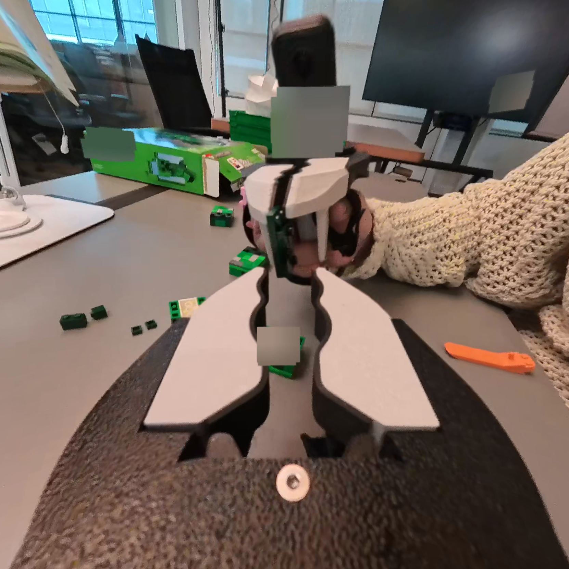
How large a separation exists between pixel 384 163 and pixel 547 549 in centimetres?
167.2

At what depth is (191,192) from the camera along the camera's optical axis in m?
0.552

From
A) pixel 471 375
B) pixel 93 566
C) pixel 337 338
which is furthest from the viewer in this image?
pixel 471 375

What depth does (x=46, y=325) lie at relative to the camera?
9.20 inches

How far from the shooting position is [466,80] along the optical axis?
2.324 metres

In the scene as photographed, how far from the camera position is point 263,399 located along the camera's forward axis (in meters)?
0.073

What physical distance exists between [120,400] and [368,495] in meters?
0.059

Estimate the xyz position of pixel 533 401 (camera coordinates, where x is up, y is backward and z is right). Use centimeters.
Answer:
(-9.5, -21.7, 20.1)

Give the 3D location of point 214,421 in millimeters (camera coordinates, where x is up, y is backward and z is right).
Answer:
(-32, -63, -16)

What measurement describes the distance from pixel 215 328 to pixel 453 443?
70 mm

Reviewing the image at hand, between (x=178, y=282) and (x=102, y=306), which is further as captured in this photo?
(x=178, y=282)

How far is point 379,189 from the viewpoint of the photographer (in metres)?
0.762

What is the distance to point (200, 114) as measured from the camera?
1.564 metres

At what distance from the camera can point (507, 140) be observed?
3.144 m

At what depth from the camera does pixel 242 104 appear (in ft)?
13.195

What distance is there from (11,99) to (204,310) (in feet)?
12.755

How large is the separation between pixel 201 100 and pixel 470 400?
191.4cm

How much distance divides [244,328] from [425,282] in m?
0.315

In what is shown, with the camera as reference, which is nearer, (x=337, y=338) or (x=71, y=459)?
(x=71, y=459)

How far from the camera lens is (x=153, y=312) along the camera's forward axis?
0.854 ft

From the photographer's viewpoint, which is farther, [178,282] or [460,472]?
[178,282]

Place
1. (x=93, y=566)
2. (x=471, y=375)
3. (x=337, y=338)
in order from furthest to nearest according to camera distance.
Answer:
(x=471, y=375) → (x=337, y=338) → (x=93, y=566)

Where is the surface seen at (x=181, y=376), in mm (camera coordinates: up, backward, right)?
(-25, -74, -28)
